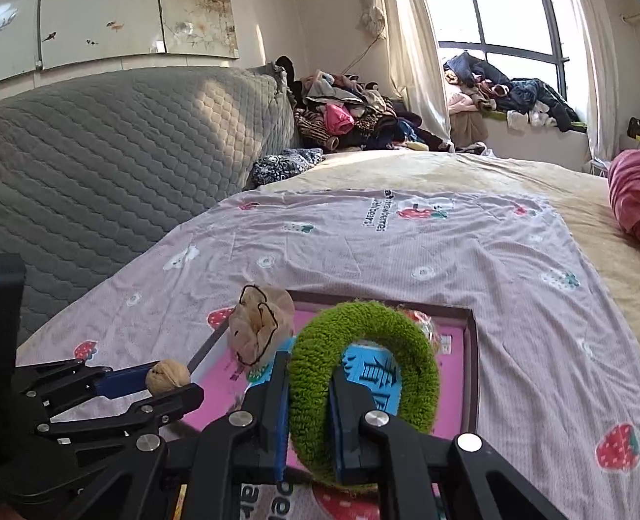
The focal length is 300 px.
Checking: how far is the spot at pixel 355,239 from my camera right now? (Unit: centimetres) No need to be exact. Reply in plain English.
About 56cm from the camera.
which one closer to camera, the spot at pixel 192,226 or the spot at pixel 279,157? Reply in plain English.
The spot at pixel 192,226, by the look of it.
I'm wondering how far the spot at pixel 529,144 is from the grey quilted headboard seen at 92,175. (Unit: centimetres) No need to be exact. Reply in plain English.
I'd say 289cm.
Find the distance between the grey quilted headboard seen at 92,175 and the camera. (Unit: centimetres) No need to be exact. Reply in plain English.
Around 60cm.
